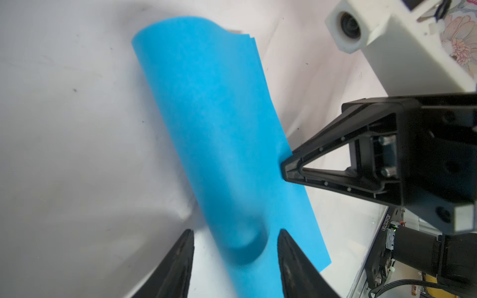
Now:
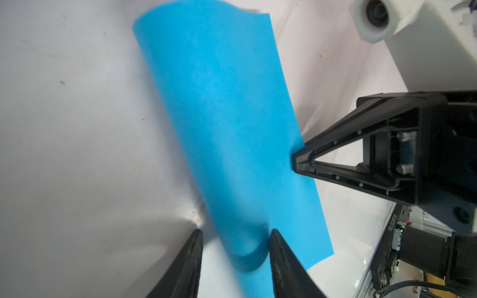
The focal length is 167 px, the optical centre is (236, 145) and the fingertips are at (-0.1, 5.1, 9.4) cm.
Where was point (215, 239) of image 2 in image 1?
[208, 232]
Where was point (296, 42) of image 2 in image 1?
[282, 51]
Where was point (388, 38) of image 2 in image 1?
[364, 48]
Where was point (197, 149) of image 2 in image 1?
[189, 149]
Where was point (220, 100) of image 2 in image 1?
[211, 108]
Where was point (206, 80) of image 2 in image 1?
[198, 90]
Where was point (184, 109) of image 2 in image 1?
[179, 114]
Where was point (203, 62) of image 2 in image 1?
[194, 74]
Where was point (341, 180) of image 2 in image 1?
[330, 186]
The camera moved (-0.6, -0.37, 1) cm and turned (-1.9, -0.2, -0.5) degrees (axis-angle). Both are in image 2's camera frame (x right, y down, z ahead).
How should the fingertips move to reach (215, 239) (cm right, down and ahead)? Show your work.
Match in image 1: (208, 232)
Lens distortion: small
With the camera's turn undone = (208, 232) rotated by (1.9, 0.2, 0.5) degrees = (208, 225)
Shift in y = 225 − 239 = -14 px
Pixels from centre = 225 − 145 = 80 px
Depth = (focal length × move down − pixels from centre × move ahead) ÷ shift = (167 × (-0.37) − 80 × 1) ÷ (-14) = (-61.79 − 80) ÷ (-14) = -141.79 ÷ (-14) = 10.1 cm
Right of the camera ≈ -1.3 cm
Down from the camera ≈ 5.4 cm
Offset = (right, down, depth) − fingertips = (-1.3, 5.4, 10.1) − (-0.1, 5.1, 9.4) = (-1.2, 0.3, 0.7) cm
Would the fingertips close on that exact spot? maybe
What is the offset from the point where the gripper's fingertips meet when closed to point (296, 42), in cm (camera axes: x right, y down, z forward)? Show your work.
Match in image 1: (282, 51)
Lens distortion: small
With the camera's turn undone = (282, 51) rotated by (1.9, 0.2, 0.5) degrees = (284, 44)
Shift in x = 284 − 296 = -12 px
Pixels from centre = 284 − 236 = 48 px
Depth = (focal length × move right − pixels from centre × move ahead) ÷ shift = (167 × (-0.6) − 48 × 1) ÷ (-12) = (-100.2 − 48) ÷ (-12) = -148.2 ÷ (-12) = 12.3 cm
Right of the camera ≈ 4.4 cm
Down from the camera ≈ -7.1 cm
Offset = (right, down, depth) − fingertips = (4.4, -7.1, 12.3) − (-0.1, 5.1, 9.4) = (4.5, -12.2, 2.9) cm
Would the fingertips close on that exact spot? no
